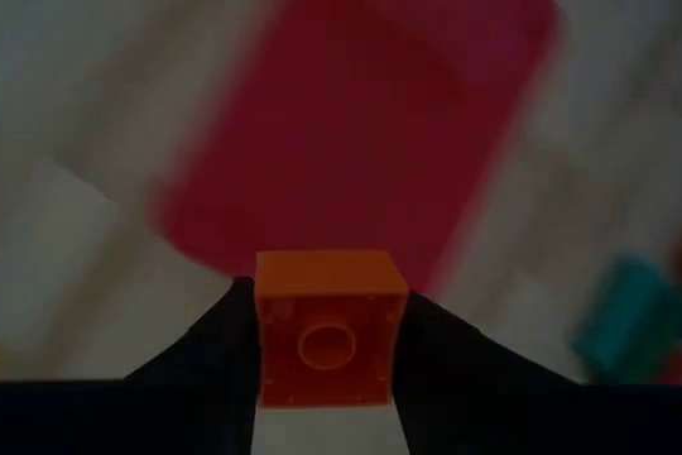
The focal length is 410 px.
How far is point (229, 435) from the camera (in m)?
0.06
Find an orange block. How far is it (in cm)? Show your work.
Pixel: (330, 330)
Edges: (330, 250), (330, 406)
Size in pixels = 406 − 250 = 156 px
Actual size ≈ 3.5 cm
Depth = focal length × actual size ÷ size in pixels = 410 × 3.5 ÷ 156 = 9.2 cm
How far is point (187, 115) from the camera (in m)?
0.23
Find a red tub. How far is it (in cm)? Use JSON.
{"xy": [387, 140], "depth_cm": 24.7}
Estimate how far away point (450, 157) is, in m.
0.25
